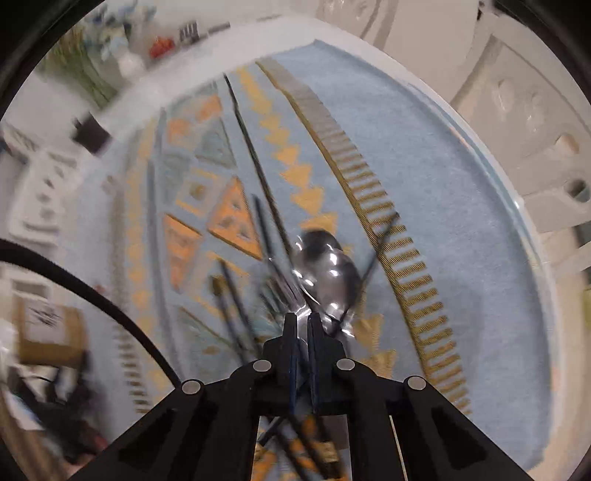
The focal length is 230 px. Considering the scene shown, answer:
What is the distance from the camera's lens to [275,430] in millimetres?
143

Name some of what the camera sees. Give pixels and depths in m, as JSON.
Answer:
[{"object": "spoon", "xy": [327, 266], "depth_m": 0.161}]

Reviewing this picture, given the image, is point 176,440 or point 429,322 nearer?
point 176,440

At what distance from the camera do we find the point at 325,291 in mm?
158

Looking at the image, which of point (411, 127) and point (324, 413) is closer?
point (324, 413)

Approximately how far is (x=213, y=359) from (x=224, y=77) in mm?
428

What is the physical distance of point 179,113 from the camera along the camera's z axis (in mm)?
285

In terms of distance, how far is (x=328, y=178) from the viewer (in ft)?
0.604

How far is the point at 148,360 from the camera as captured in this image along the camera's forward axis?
0.593 ft

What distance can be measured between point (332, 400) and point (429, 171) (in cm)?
19.2

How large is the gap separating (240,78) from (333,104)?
0.640ft

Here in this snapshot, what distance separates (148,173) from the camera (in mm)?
246

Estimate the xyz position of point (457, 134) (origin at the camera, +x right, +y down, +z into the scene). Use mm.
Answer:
(164, -129, 161)

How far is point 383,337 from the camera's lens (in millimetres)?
146

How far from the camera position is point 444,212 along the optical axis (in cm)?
15.4

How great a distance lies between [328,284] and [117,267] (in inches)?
9.92

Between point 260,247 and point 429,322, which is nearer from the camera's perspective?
point 429,322

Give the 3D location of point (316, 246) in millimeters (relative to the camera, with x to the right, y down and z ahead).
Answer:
(15, -11, 168)
